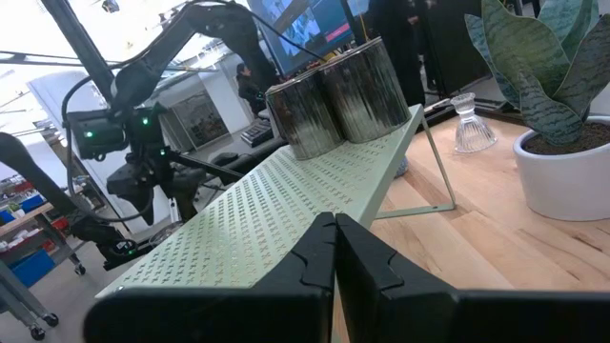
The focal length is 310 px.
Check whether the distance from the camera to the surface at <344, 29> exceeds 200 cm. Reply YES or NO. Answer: NO
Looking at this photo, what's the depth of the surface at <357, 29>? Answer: 96.8 cm
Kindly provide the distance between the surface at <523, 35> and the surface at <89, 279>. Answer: 364.4 cm
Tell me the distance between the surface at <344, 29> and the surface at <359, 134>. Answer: 76.7 cm
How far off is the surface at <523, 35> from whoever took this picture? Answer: 26.0 cm
